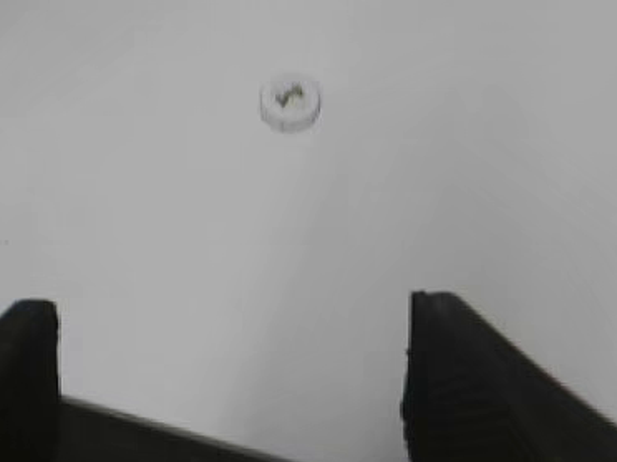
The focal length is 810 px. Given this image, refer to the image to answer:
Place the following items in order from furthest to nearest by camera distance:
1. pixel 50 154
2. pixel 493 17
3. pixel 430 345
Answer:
pixel 493 17, pixel 50 154, pixel 430 345

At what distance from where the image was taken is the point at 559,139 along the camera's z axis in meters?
0.41

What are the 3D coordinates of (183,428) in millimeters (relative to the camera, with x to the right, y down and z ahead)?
(-51, 80, 334)

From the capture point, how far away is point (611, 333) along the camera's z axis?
14.34 inches

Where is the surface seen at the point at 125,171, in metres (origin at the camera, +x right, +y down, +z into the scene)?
(-0.088, -0.028, 0.383)

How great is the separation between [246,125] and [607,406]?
0.663 feet

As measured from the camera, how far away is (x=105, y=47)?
0.41 metres

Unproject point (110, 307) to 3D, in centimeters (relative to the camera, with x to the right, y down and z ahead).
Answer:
(-8.7, 3.4, 35.4)

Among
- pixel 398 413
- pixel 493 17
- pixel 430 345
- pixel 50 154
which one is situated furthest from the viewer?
pixel 493 17

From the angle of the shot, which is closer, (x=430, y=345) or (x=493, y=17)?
(x=430, y=345)

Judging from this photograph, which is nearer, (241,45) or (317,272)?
(317,272)

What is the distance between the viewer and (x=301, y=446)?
0.33 meters

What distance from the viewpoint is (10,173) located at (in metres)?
0.38

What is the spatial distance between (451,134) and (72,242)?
18.9 cm

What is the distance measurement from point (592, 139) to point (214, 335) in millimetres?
206

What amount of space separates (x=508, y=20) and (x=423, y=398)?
14.17 inches

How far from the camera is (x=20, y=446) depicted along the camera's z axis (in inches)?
3.86

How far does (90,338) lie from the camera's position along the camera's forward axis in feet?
1.14

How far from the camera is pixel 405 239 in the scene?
1.237ft

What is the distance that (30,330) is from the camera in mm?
103

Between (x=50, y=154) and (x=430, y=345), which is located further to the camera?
(x=50, y=154)

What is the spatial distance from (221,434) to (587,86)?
25.0cm

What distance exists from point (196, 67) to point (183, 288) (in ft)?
0.40
